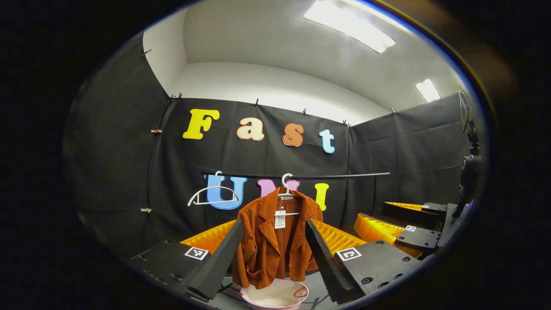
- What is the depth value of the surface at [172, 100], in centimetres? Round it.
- 97 centimetres.
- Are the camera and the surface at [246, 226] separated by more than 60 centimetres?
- No.
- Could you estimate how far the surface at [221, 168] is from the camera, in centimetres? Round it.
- 99 centimetres.
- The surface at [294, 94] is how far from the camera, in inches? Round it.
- 69 inches.
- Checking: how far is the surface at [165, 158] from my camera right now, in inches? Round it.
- 35 inches.
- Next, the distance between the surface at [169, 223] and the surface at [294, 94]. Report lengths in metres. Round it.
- 2.23 metres.
